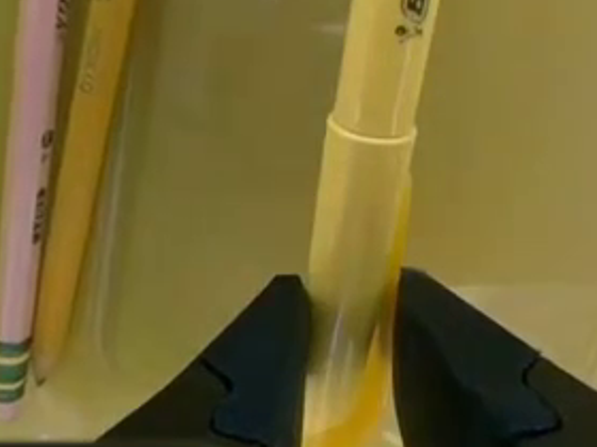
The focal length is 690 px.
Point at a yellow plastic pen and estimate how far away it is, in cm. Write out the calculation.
Position in the image: (363, 122)
Edges: (327, 121), (415, 136)
Size in the image = √((415 − 327)² + (136 − 121)²) = 89 px
Actual size ≈ 1.1 cm
Depth = focal length × actual size ÷ size in the image = 690 × 1.1 ÷ 89 = 8.5 cm
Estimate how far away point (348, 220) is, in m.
0.091
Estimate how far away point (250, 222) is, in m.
0.126
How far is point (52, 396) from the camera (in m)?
0.135
